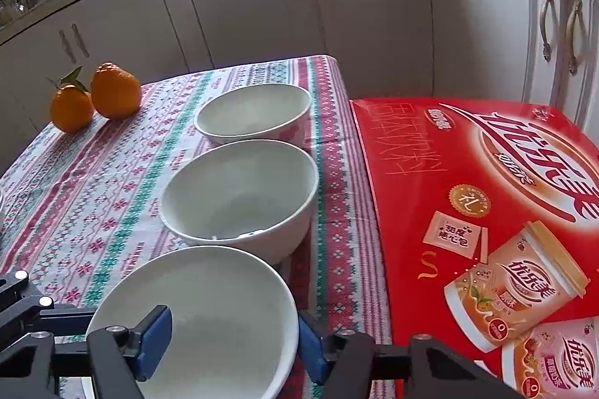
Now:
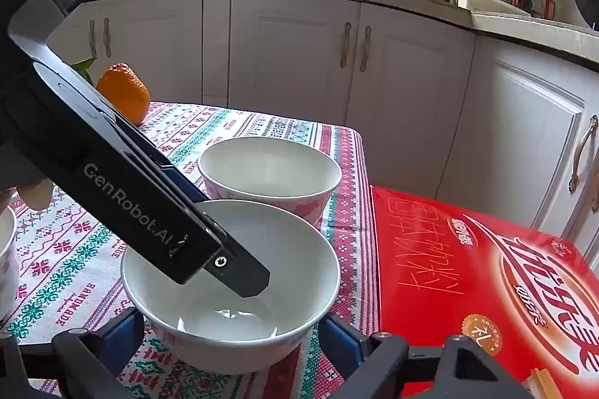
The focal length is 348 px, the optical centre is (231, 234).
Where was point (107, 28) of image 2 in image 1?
[77, 33]
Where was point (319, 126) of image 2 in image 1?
[295, 61]
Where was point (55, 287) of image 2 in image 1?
[113, 254]
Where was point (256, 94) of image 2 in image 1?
[235, 46]
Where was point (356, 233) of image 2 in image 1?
[341, 143]
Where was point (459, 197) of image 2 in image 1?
[453, 89]
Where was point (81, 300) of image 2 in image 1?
[137, 256]
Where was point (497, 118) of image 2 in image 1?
[465, 7]
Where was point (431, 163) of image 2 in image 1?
[419, 63]
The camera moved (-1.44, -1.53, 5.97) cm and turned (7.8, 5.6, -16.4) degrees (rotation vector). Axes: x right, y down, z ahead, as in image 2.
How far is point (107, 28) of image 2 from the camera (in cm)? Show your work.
In image 1: (77, 33)
Lens distortion: too large to triangulate
Estimated depth ~ 97.7 cm
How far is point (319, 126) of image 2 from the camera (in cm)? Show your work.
In image 1: (295, 61)
Lens distortion: too large to triangulate
Estimated depth ~ 49.7 cm
